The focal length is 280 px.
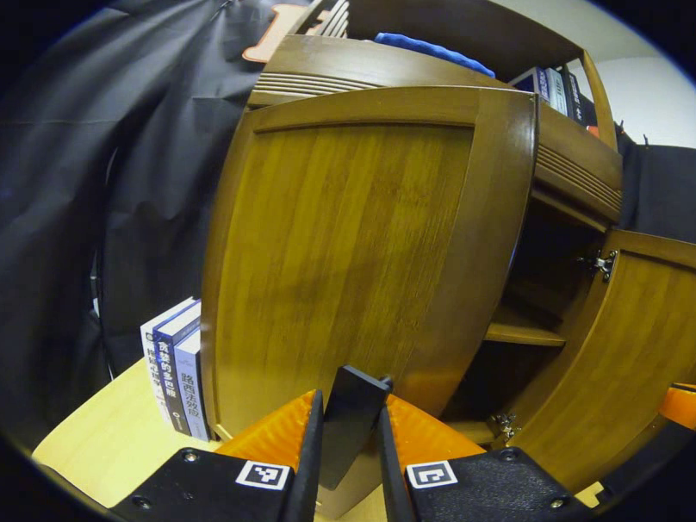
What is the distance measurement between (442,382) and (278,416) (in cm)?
8.5

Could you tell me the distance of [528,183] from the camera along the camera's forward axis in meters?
0.100

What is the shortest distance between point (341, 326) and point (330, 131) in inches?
5.86

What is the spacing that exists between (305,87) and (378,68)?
88mm

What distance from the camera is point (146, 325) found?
319 mm

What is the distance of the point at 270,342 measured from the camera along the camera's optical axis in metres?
0.211

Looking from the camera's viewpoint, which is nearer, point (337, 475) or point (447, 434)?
point (447, 434)

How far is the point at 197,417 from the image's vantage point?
0.348m

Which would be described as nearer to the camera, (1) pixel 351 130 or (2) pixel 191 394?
(1) pixel 351 130

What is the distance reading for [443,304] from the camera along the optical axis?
130 mm

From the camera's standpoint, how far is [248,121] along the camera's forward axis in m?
0.235

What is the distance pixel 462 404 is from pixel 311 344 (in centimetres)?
55.0

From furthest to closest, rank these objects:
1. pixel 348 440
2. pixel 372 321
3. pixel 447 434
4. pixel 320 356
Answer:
pixel 320 356, pixel 372 321, pixel 348 440, pixel 447 434

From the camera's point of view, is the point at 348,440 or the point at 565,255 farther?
the point at 565,255

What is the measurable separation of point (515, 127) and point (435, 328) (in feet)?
0.398

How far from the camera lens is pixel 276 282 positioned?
8.05 inches

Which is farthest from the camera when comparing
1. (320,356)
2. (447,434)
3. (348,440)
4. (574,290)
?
(574,290)

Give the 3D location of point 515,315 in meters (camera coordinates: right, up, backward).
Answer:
(0.303, -0.111, -0.424)

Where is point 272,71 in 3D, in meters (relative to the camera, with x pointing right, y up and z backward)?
(-0.087, 0.248, -0.238)

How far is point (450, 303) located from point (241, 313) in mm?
190

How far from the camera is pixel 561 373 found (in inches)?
12.12

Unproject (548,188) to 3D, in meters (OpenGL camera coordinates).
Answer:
(0.249, 0.105, -0.266)

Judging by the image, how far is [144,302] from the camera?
57.2 centimetres
